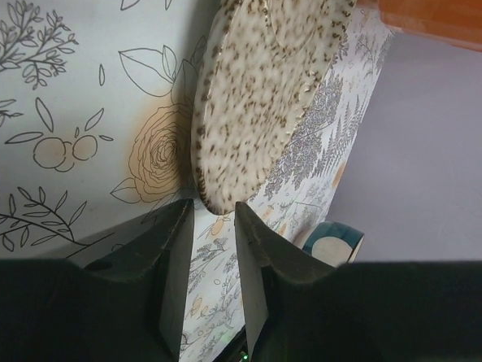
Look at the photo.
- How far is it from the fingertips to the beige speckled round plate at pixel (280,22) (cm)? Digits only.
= 9.1
